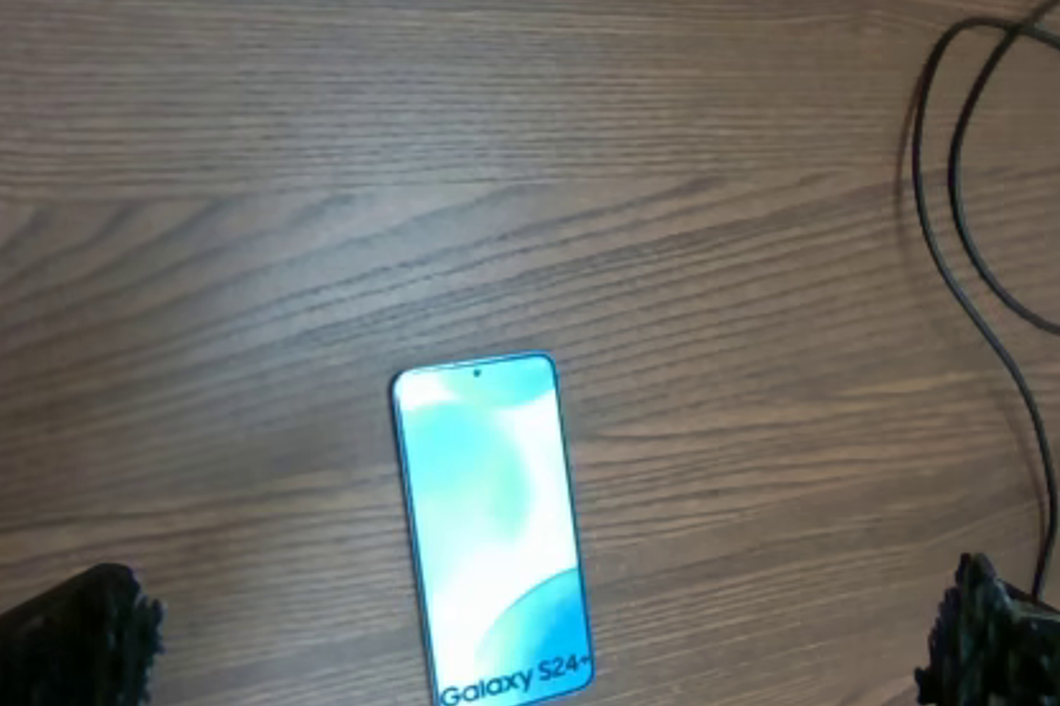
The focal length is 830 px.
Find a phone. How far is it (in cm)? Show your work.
Pixel: (480, 406)
Endpoints: (412, 550), (574, 528)
Apparent size = √((574 - 412)² + (550 - 528)²) = 163 px
Real size ≈ 7.4 cm
Depth = focal length × real size / apparent size = 830 × 7.4 / 163 = 37.7 cm
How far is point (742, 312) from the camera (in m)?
0.430
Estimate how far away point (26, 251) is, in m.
0.316
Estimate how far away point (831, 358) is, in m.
0.449
